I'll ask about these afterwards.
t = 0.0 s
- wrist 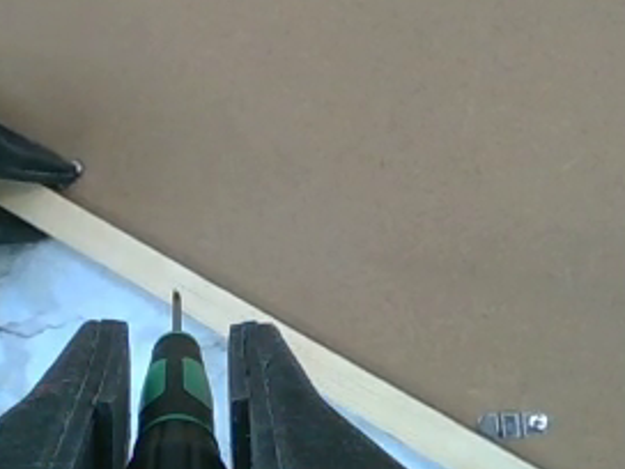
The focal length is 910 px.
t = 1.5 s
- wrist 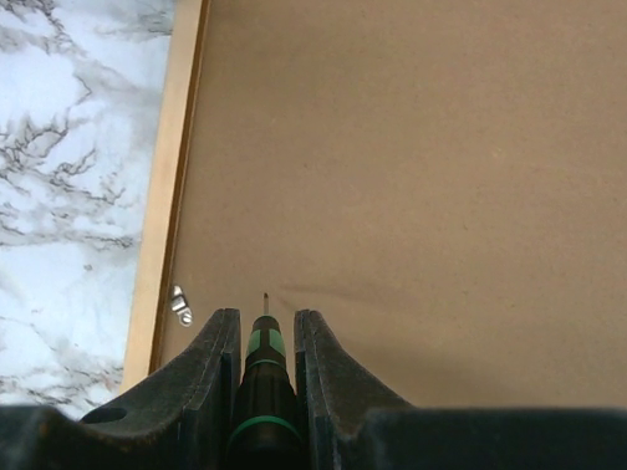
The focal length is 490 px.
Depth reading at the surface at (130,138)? 28.1 cm
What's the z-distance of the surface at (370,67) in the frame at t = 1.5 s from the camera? 24.3 cm
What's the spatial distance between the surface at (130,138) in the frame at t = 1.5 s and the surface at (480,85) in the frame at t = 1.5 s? 19.1 cm
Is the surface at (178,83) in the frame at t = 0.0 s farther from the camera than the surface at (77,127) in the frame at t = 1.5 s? yes
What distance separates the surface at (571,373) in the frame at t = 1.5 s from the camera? 21.3 cm
